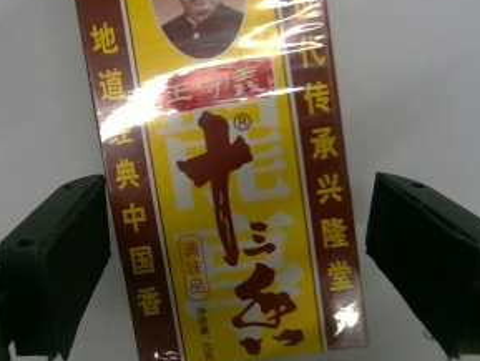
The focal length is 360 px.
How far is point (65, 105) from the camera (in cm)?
11.4
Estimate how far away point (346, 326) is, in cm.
8.4
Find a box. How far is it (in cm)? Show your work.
Location: (210, 59)
Endpoints: (107, 175), (342, 144)
Span in pixels = sqrt((342 - 107)**2 + (175 - 144)**2) = 237 px
Real span ~ 5.6 cm
Depth = focal length * real span / span in pixels = 360 * 5.6 / 237 = 8.5 cm
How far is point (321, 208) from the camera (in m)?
0.086
